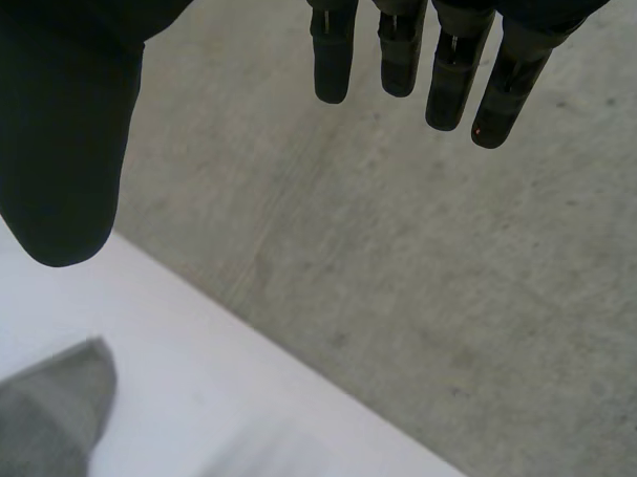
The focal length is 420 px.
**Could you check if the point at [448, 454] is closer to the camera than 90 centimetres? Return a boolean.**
true

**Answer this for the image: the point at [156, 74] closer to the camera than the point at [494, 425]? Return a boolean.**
false

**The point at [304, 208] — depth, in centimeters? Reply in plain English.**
The range from the camera to the point at [304, 208] is 71.6 centimetres.

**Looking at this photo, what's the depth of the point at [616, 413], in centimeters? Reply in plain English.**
The distance from the camera to the point at [616, 413] is 59.8 centimetres.

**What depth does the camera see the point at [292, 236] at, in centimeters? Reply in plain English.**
In camera coordinates, the point at [292, 236] has a depth of 72.3 centimetres.

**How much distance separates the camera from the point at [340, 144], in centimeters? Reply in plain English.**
The estimated depth of the point at [340, 144] from the camera is 69.7 centimetres.

